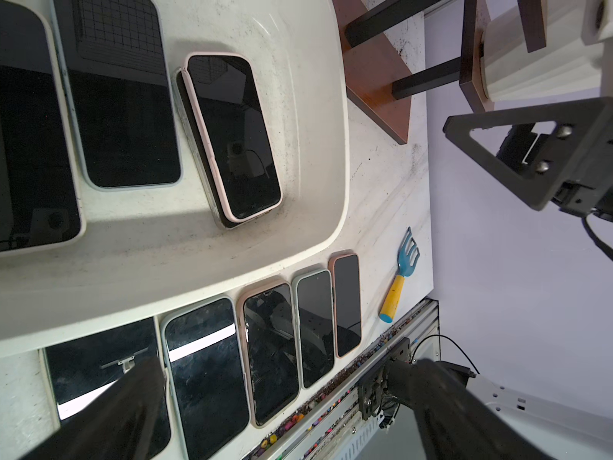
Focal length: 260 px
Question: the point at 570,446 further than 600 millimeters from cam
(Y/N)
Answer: N.

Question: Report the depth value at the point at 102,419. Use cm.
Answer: Around 6.1 centimeters.

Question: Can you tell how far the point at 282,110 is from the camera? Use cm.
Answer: Around 32.9 centimeters.

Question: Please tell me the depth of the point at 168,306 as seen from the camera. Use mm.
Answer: Around 162 millimeters.

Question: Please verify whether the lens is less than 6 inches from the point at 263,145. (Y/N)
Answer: N.

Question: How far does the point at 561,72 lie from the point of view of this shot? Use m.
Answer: Around 0.347 meters.

